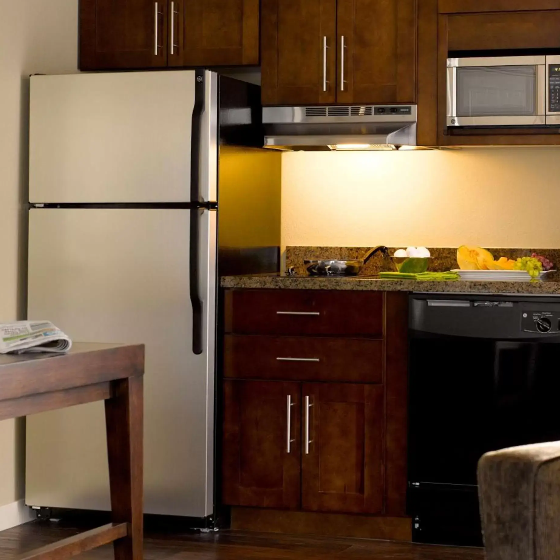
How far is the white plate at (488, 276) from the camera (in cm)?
402.0
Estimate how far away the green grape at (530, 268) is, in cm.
402.3
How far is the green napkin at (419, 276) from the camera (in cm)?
399.6
